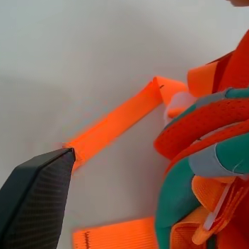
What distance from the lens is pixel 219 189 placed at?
0.118 m

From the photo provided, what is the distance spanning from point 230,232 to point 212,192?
0.021 metres

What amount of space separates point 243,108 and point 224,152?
2.1 cm

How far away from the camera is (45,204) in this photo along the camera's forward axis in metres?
0.076

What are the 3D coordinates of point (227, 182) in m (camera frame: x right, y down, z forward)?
(0.044, 0.025, 0.115)

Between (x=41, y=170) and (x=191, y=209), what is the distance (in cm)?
9.4

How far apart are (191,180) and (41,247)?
0.075 m

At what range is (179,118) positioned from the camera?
0.473ft

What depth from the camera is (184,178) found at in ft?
0.424

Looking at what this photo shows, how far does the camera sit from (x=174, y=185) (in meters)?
0.136

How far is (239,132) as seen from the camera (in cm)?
10.1

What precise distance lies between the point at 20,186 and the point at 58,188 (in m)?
0.020

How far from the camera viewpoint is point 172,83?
22.7 cm

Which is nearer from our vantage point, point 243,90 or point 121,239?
point 243,90

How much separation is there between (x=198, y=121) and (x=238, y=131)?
0.032 metres

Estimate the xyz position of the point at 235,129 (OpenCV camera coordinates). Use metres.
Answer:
(0.043, 0.002, 0.104)

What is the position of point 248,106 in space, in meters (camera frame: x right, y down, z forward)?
(0.050, -0.007, 0.108)

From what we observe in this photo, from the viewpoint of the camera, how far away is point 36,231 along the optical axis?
0.233 ft

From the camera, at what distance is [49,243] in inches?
3.09

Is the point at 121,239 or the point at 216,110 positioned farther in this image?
the point at 121,239
